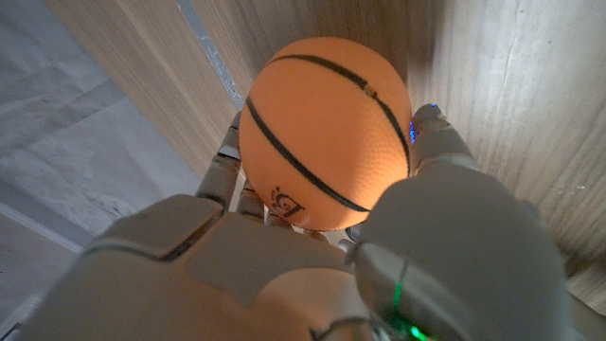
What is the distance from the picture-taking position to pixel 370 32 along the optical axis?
0.456 feet

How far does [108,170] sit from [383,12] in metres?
0.447

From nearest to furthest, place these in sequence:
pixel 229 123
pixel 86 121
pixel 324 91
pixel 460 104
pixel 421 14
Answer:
1. pixel 324 91
2. pixel 421 14
3. pixel 460 104
4. pixel 229 123
5. pixel 86 121

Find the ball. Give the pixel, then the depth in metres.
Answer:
(327, 142), 0.097 metres

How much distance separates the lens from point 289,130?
0.100 metres

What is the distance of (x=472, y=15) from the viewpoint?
0.370ft

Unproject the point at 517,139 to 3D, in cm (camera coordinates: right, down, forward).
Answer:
(14.5, -2.4, 14.5)

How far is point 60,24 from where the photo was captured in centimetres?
29.6

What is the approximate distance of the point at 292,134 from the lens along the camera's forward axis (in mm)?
100

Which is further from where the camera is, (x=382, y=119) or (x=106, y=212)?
(x=106, y=212)

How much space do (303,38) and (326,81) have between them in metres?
0.087

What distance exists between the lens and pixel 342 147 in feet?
0.318

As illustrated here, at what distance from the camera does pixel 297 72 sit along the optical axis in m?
0.100

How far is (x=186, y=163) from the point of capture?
0.458 metres

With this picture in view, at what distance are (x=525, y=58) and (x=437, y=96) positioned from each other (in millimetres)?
43

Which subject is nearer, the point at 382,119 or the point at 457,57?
the point at 382,119

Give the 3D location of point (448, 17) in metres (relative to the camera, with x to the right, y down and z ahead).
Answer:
(0.079, -0.083, 0.117)

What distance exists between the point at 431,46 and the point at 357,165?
0.093 m
